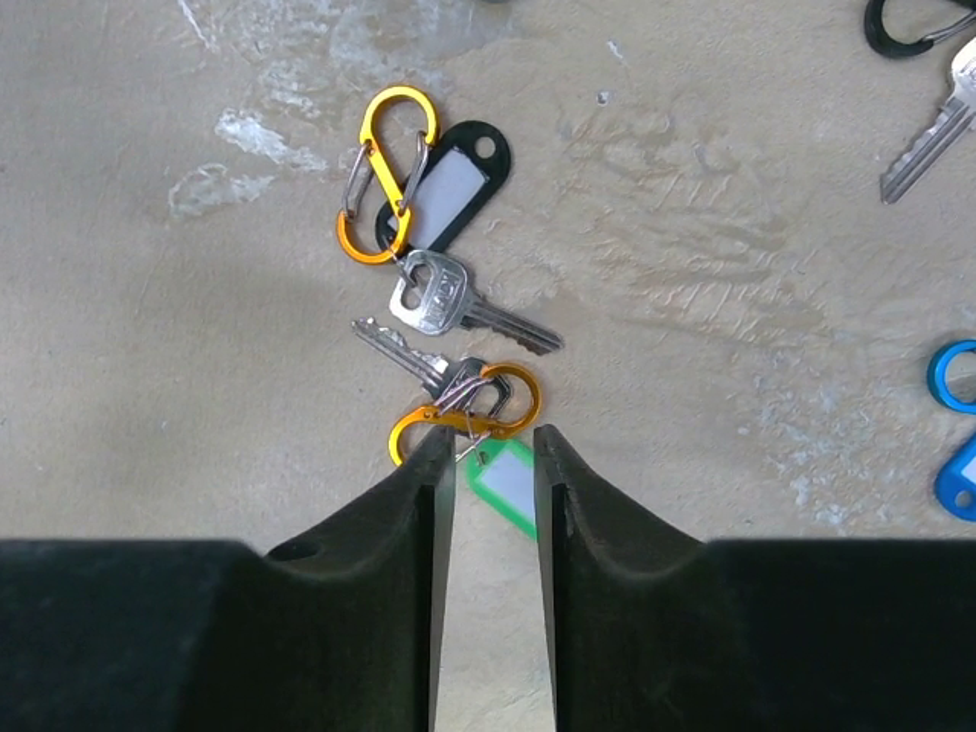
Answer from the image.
From the gripper's fingertips, which is farther away: the orange carabiner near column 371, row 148 or the silver key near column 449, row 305?
Answer: orange carabiner
On screen, relative to the silver key, is the green tag up or down?
Answer: down
